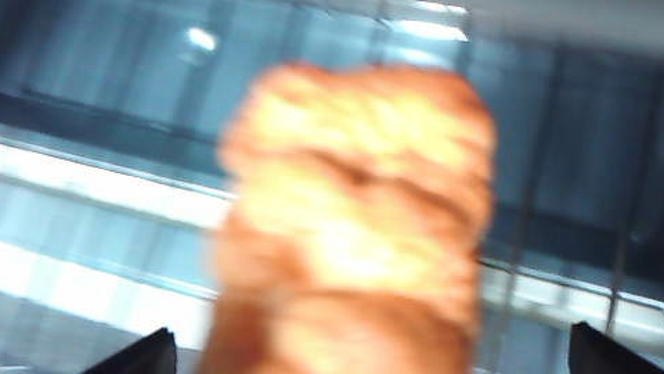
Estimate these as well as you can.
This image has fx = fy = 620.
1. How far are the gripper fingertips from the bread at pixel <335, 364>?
1.7 cm
